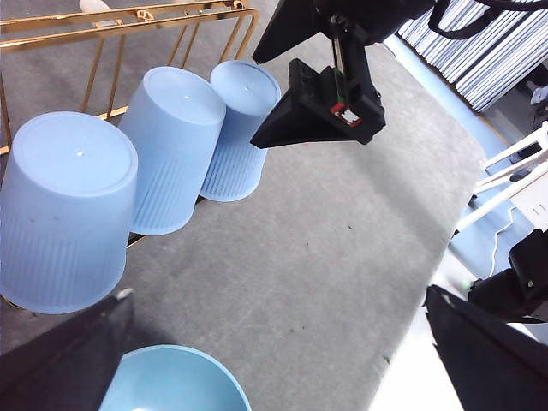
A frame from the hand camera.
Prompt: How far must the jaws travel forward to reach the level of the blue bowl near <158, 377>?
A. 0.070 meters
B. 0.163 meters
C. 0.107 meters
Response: C

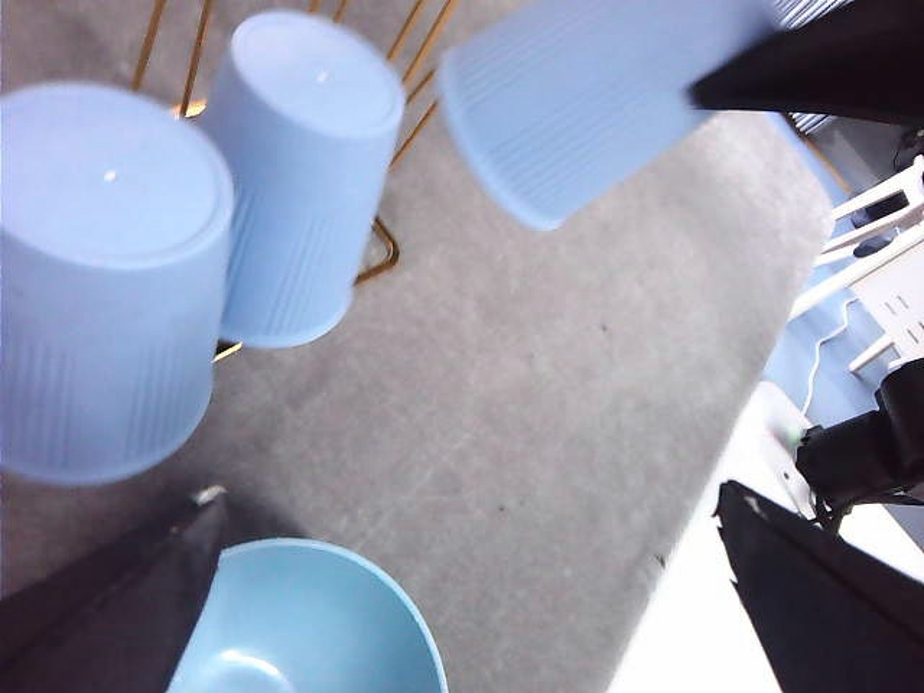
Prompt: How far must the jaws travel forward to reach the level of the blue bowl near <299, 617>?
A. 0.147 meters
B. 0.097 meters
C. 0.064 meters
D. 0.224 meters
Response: B

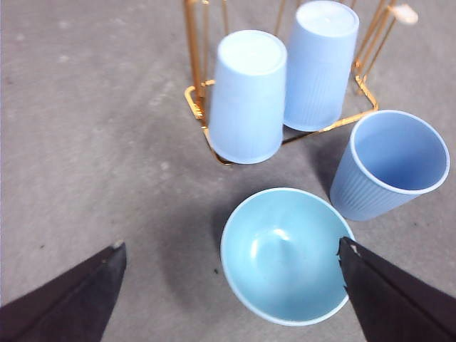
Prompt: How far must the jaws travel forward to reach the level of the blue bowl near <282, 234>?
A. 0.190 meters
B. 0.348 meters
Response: A

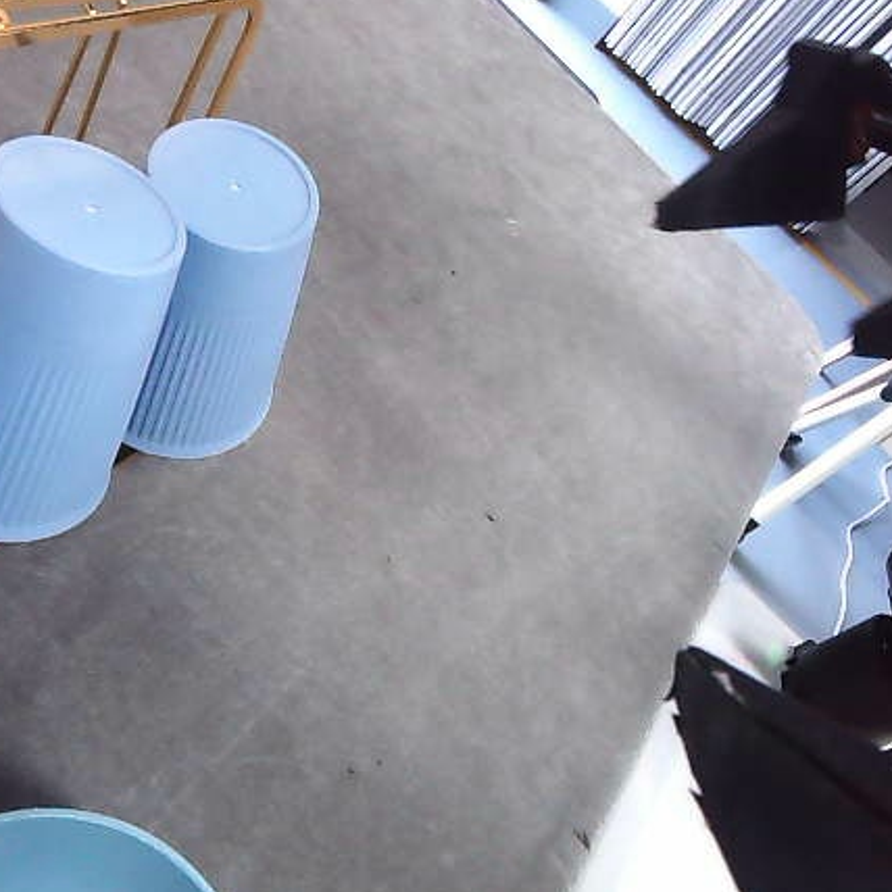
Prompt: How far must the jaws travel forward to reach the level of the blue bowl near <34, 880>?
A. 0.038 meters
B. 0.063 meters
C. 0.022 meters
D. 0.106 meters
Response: D

